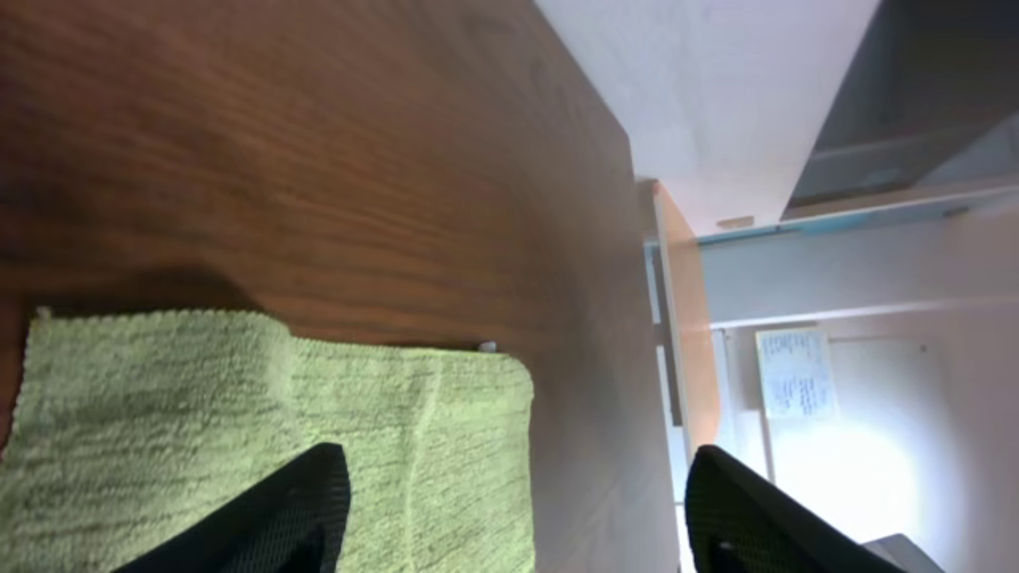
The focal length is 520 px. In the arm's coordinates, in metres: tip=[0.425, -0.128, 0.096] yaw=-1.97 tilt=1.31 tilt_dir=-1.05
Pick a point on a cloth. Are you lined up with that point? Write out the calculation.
Cloth: pixel (175, 400)
Where the gripper would land if it went straight down: (131, 478)
Offset right in the image ≈ 0.005 m
Offset up in the image ≈ 0.022 m
Image right, in the arm's axes = (cos(yaw), sin(yaw)) = (cos(-1.97), sin(-1.97)) = (-0.389, -0.921)
Image up, in the arm's axes = (-sin(yaw), cos(yaw)) = (0.921, -0.389)
Move = offset right × image right + offset up × image up = 0.005 × (-0.389, -0.921) + 0.022 × (0.921, -0.389) = (0.018, -0.013) m
Target = tip + move = (0.425, -0.128) + (0.018, -0.013) = (0.443, -0.141) m
Distance to move = √(0.018² + (-0.013)²) = 0.022 m
Lined up (within 0.02 m)? 0.022 ≥ 0.02, so no
